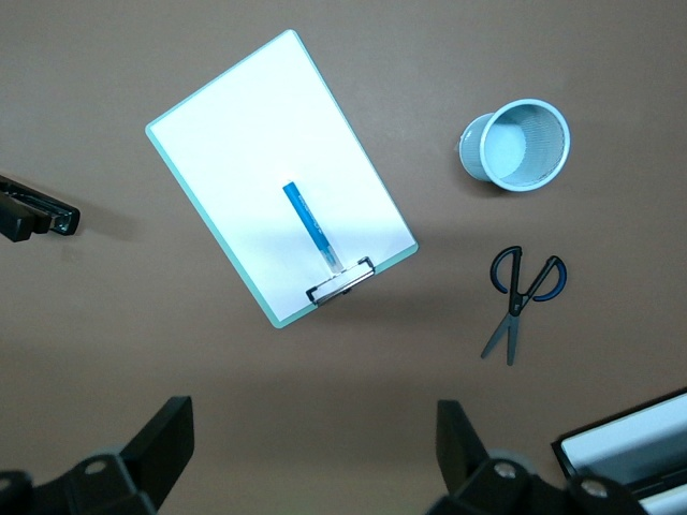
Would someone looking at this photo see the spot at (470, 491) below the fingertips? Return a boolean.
True.
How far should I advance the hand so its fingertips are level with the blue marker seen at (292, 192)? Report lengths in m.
Close to 0.363 metres.
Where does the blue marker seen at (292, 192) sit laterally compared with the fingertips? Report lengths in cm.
About 5.2 centimetres left.
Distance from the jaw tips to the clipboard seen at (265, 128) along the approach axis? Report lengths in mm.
Roughly 371 millimetres ahead of the tips.
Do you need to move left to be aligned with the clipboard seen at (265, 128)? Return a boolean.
True
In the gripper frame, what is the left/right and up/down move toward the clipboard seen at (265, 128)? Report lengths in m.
Shift 0.085 metres left and 0.180 metres up.
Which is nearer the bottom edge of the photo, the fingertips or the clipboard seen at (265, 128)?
The fingertips are nearer the bottom of the photo than the clipboard seen at (265, 128).
